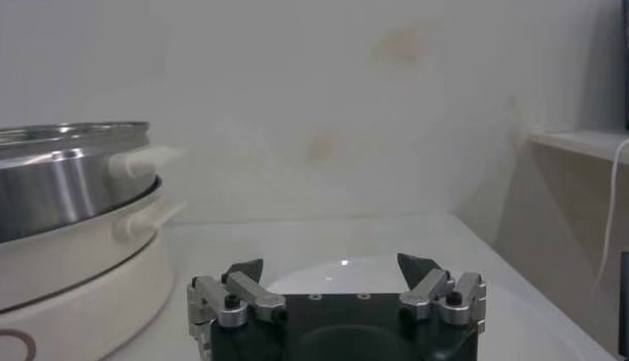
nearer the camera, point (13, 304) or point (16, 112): point (13, 304)
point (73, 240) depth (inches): 11.6
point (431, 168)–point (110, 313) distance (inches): 22.4
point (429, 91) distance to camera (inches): 24.7
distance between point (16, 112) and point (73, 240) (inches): 21.5
